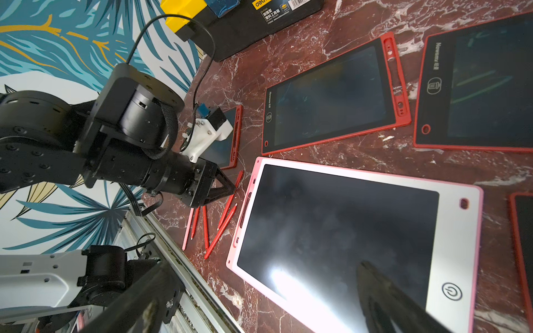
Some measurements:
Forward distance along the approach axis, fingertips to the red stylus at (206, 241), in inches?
To be level with the red stylus at (206, 241), the gripper must still advance 8.0 in.
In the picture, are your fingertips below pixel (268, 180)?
Yes.
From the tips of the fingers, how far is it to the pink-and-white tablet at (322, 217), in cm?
From the fingertips, the distance to the pink-and-white tablet at (322, 217) comes to 17.8 cm.
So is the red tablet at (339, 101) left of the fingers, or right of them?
Relative to my fingers, the red tablet at (339, 101) is on my right.
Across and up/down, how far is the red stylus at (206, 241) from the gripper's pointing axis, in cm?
To center the red stylus at (206, 241) on the tool axis, the gripper moves 11.2 cm to the left and 20.4 cm down.
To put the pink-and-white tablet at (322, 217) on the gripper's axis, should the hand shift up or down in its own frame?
To aim directly at the pink-and-white tablet at (322, 217), the end effector must shift, in its own frame, down.
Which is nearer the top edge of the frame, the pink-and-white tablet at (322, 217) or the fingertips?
The pink-and-white tablet at (322, 217) is nearer the top of the frame than the fingertips.
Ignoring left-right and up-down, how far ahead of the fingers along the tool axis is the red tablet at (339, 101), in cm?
The red tablet at (339, 101) lies ahead of the gripper tips, along the gripper axis, by 23.8 cm.
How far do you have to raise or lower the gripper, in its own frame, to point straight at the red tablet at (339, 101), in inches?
The up/down move of the end effector in its own frame that lines it up with the red tablet at (339, 101) is 1.5 in up.
